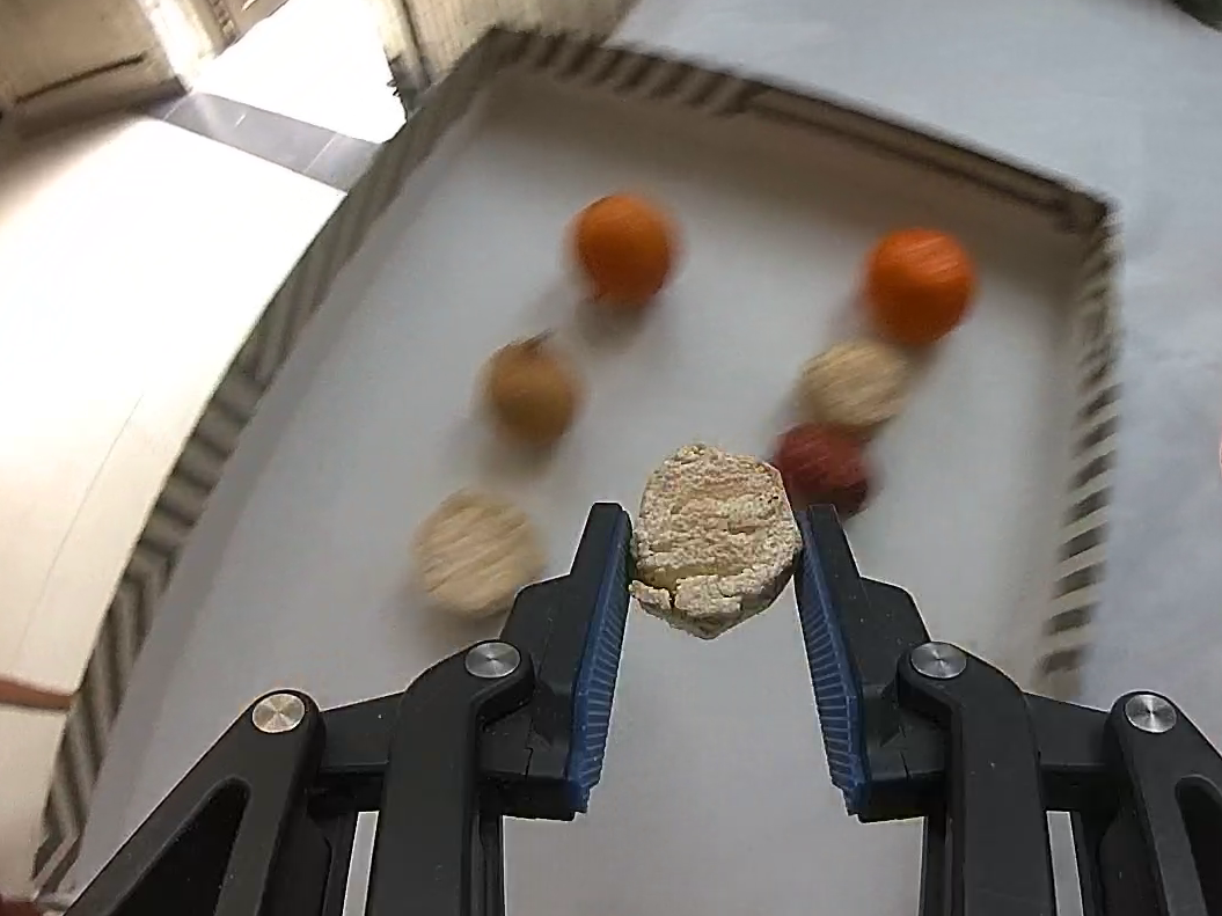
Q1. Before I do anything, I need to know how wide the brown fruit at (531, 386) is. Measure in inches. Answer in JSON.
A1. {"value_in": 1.0}

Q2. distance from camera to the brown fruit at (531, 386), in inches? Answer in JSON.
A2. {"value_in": 6.8}

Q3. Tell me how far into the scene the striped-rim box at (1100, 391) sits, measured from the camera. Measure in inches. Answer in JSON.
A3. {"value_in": 6.9}

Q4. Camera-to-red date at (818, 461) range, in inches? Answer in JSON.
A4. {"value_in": 7.0}

